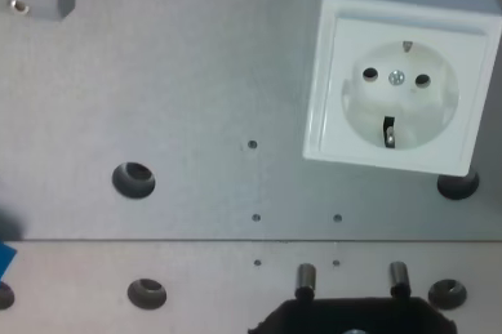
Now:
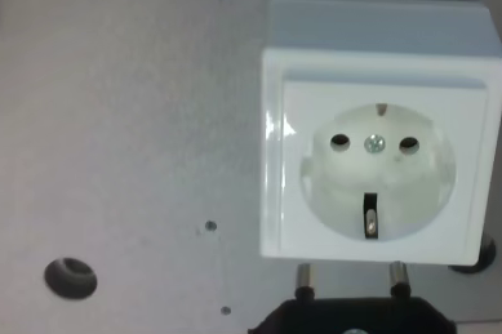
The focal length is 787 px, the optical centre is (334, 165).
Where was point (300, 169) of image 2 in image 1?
[342, 89]
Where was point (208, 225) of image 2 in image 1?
[250, 143]
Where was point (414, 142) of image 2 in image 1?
[427, 79]
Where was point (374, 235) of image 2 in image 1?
[392, 145]
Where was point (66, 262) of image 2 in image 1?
[131, 166]
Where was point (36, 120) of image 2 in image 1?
[124, 45]
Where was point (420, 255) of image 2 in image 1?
[425, 165]
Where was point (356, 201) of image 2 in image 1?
[378, 122]
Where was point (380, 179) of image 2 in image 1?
[398, 105]
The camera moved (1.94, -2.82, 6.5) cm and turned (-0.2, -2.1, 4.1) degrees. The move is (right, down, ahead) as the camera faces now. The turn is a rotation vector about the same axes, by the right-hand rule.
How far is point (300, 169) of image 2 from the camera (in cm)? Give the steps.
Match in image 1: (342, 89)
Lens distortion: small
With the camera's turn undone = (342, 89) rotated by (0.2, 2.1, -4.1) degrees = (365, 85)
Shift in y = 85 - 169 = -84 px
Pixels from centre = 85 - 165 = -80 px
Depth = (focal length * move down - pixels from centre * move ahead) / shift = (787 * (-2.82) - (-80) * 6.5) / (-84) = (-2219.34 - (-520)) / (-84) = -1699.34 / (-84) = 20.2 cm
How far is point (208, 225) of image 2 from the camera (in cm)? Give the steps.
Match in image 1: (250, 143)
Lens distortion: small
With the camera's turn undone = (250, 143) rotated by (0.2, 2.1, -4.1) degrees = (278, 145)
Shift in y = 145 - 225 = -80 px
Pixels from centre = 145 - 165 = -20 px
Depth = (focal length * move down - pixels from centre * move ahead) / shift = (787 * (-2.82) - (-20) * 6.5) / (-80) = (-2219.34 - (-130)) / (-80) = -2089.34 / (-80) = 26.1 cm
